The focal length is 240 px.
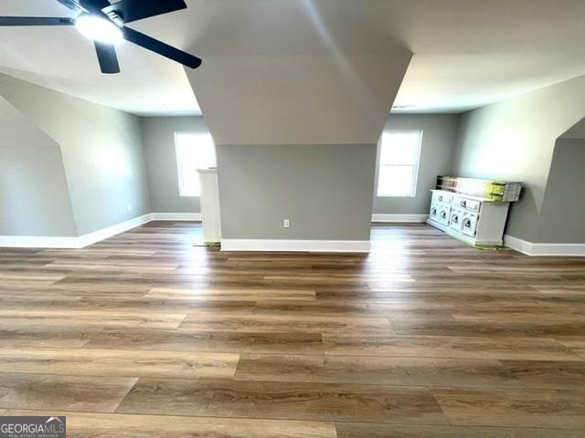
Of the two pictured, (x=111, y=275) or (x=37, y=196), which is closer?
(x=111, y=275)

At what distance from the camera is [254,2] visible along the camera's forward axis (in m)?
1.63

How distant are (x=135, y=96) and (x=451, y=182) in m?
5.86

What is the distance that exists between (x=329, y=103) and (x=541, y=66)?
2.32 metres

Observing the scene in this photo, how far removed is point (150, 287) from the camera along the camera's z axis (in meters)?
2.64

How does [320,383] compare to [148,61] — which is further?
[148,61]

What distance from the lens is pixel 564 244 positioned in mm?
3586

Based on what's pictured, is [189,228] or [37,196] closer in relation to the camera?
[37,196]

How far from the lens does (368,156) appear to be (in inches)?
137

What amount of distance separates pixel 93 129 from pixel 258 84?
341 cm

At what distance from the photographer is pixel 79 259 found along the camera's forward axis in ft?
11.2

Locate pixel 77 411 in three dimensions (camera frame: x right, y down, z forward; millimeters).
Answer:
(-1176, 1051, 1326)

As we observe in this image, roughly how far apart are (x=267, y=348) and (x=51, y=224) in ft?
13.9

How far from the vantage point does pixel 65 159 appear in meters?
3.65

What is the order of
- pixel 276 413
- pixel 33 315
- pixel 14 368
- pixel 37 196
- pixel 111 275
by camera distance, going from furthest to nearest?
pixel 37 196, pixel 111 275, pixel 33 315, pixel 14 368, pixel 276 413

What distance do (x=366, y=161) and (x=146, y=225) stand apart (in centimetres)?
469

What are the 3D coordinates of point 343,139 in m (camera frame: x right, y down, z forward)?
(0.71, -1.12, 3.40)

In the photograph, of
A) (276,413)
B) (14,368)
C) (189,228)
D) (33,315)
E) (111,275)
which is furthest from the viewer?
(189,228)

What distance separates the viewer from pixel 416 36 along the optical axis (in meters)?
2.04

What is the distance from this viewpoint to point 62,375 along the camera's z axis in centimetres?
155

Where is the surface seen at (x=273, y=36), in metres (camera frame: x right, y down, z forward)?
(-0.16, -1.52, 2.02)

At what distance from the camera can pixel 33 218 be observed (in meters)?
3.82

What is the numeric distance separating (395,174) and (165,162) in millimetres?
5267
